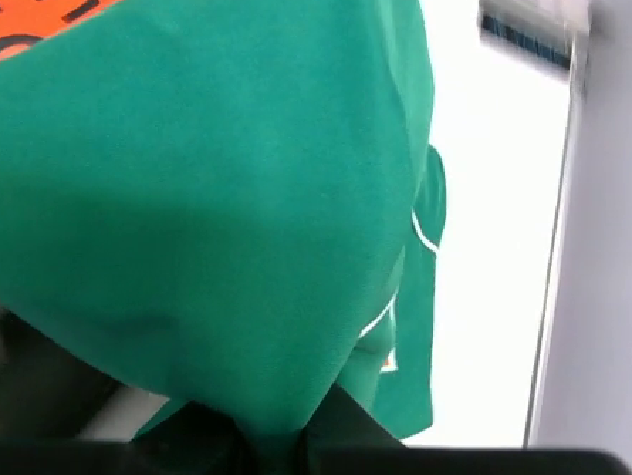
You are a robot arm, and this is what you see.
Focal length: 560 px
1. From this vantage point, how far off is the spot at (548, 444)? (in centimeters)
49.7 cm
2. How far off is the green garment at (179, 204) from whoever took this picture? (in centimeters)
8.9 cm
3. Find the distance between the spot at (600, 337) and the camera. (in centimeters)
48.4 cm
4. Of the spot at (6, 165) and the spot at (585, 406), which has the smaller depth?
The spot at (6, 165)
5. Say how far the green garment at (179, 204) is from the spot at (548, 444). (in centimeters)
51.0 cm
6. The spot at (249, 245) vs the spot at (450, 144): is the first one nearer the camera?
Yes
